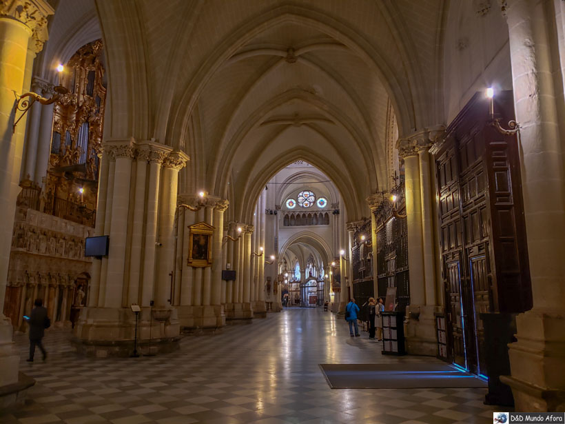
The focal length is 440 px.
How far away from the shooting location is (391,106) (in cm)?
1703

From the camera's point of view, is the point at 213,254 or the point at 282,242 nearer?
the point at 213,254

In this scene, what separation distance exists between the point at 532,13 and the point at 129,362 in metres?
9.08

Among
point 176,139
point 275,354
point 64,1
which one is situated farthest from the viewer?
point 64,1

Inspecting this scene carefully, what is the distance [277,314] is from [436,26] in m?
27.4

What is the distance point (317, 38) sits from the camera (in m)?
16.0

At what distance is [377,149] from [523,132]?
544 inches

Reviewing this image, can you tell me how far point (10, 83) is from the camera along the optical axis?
534 centimetres

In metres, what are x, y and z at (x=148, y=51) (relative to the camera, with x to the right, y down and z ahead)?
(-3.60, -4.31, 11.70)

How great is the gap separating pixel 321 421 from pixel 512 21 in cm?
508

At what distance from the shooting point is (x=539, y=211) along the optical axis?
465 centimetres

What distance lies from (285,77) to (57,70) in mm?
9156

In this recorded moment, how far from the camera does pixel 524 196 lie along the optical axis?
486 centimetres

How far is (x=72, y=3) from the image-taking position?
1562 cm

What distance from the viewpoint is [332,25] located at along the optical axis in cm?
1343

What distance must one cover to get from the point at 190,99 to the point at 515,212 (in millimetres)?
9645

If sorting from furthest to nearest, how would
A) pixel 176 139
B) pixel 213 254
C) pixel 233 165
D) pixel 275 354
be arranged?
1. pixel 233 165
2. pixel 213 254
3. pixel 176 139
4. pixel 275 354

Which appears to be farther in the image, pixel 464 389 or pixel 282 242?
pixel 282 242

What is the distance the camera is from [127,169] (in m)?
11.1

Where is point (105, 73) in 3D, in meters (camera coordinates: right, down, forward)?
(-9.69, -7.56, 23.78)

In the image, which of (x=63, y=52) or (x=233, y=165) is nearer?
(x=63, y=52)

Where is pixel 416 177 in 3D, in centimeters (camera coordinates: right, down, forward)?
(346, -89, 1125)

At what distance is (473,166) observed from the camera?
23.4 feet
